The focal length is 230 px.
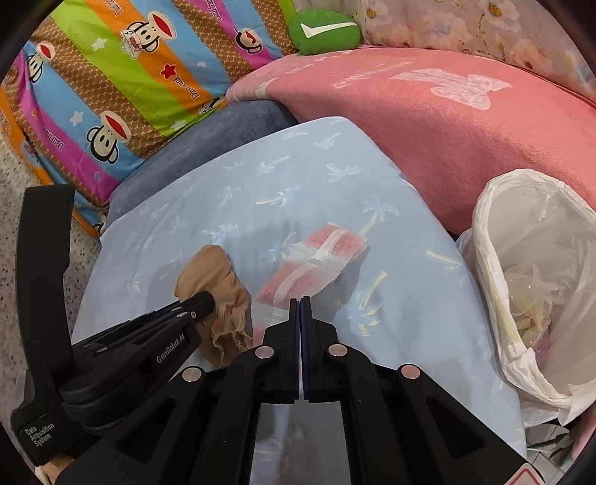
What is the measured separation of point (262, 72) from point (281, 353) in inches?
41.53

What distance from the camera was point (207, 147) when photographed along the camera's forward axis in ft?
1.973

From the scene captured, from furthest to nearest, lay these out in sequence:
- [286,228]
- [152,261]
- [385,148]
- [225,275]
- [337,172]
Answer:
[385,148] → [152,261] → [337,172] → [286,228] → [225,275]

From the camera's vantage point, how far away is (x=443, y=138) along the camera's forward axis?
26.6cm

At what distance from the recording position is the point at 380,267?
0.180 m

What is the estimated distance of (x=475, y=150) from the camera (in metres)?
0.229

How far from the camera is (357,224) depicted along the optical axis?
0.214 metres

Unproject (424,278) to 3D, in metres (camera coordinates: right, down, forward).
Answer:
(0.097, 0.022, 0.160)

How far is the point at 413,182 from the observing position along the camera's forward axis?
376mm

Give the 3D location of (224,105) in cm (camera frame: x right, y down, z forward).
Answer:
(-35.0, -67.4, 87.9)

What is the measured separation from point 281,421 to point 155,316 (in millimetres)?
121

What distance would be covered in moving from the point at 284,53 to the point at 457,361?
1.302 m

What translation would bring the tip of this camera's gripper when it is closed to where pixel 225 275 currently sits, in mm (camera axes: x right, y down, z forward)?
(-67, -14, 67)

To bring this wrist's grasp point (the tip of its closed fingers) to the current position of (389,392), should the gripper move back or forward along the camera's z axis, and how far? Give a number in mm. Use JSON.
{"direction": "back", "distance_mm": 65}

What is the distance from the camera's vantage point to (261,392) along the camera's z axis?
66 millimetres

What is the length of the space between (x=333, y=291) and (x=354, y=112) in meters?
0.374

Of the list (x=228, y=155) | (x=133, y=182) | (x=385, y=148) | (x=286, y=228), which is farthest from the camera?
(x=133, y=182)

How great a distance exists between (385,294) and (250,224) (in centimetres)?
17.1

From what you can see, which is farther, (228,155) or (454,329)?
(228,155)

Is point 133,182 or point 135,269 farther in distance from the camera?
point 133,182

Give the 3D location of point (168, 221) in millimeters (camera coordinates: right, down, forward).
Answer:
(-222, -50, 346)

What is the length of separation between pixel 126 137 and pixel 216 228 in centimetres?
81.7

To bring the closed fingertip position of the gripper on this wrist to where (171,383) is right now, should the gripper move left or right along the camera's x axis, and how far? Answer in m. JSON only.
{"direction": "left", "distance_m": 0.044}

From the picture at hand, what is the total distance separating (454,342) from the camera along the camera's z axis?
4.88 inches

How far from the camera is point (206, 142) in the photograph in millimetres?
608

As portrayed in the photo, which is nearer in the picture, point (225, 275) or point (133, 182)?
point (225, 275)

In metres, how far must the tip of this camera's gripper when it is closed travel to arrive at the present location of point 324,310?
0.049
